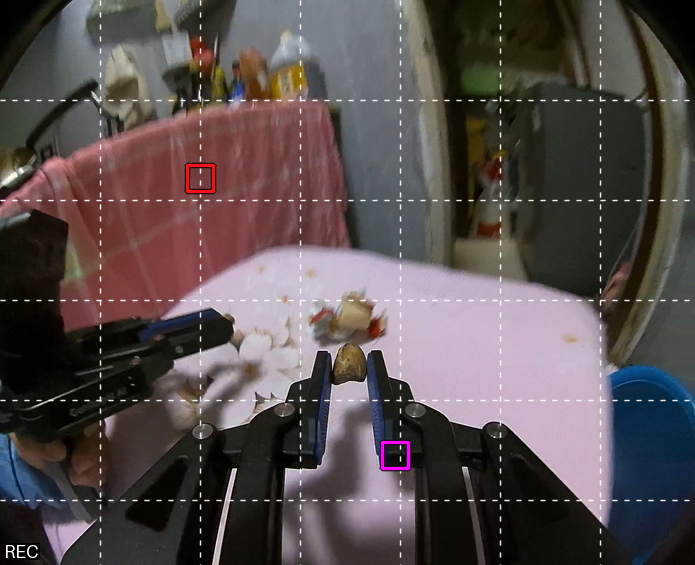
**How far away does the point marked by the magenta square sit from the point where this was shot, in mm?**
63

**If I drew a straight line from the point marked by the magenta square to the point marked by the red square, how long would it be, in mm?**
398

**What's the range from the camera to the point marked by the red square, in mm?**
321

